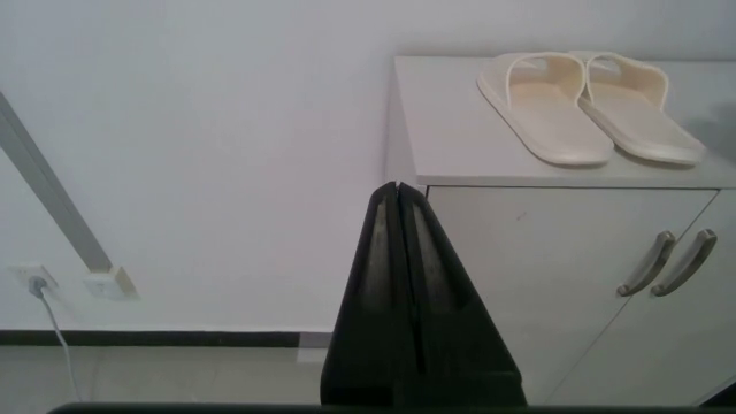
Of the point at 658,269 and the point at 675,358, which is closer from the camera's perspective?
the point at 658,269

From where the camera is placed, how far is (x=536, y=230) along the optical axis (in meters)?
0.301

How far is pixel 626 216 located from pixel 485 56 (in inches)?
10.76

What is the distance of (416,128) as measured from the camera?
30.8cm

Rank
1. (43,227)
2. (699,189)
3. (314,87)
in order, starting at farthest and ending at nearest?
(43,227), (314,87), (699,189)

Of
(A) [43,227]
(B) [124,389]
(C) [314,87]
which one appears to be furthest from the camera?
(B) [124,389]

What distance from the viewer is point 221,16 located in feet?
1.403

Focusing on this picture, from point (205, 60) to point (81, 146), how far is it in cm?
23.5

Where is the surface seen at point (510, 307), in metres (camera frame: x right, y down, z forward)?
(0.146, 0.098, 0.373)

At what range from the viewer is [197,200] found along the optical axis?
588mm

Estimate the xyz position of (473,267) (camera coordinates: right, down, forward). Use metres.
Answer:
(0.094, 0.050, 0.325)

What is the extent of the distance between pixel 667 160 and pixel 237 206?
540 mm

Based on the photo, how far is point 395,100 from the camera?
0.408 m

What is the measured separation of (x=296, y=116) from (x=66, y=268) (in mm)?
538

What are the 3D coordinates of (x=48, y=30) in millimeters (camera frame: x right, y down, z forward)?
(-368, -210, 428)

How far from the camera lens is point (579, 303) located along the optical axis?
37.7cm

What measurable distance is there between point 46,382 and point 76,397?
89 millimetres

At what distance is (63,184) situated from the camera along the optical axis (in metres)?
0.561

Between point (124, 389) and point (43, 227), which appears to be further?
point (124, 389)

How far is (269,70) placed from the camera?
469mm

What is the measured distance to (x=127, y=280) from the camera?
27.48 inches

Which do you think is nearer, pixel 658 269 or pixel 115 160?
pixel 658 269

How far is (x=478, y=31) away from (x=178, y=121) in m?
0.409
